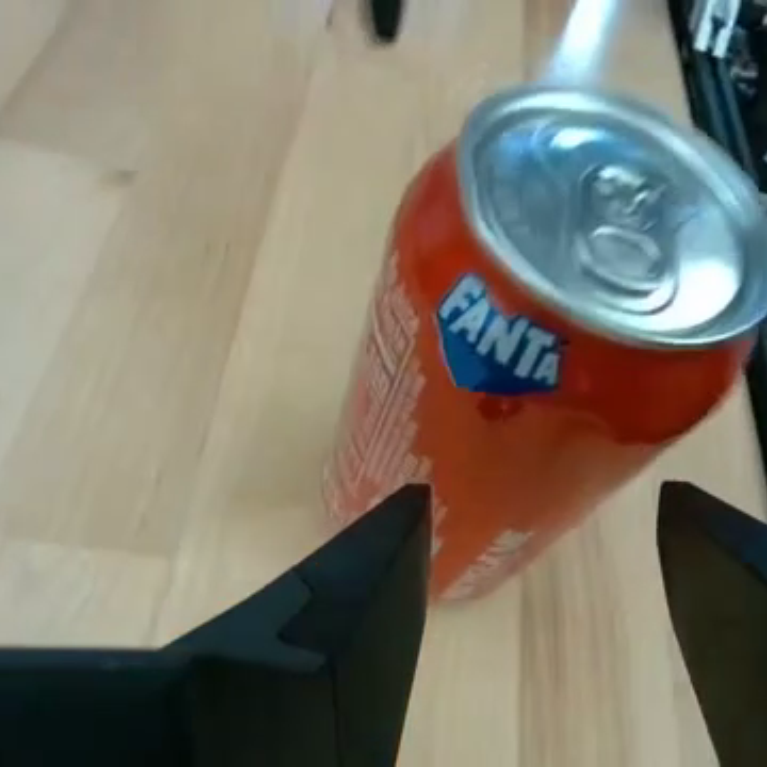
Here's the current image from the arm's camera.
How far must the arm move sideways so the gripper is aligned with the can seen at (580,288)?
Right by 4 mm.
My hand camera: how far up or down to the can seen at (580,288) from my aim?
Up by 36 mm.
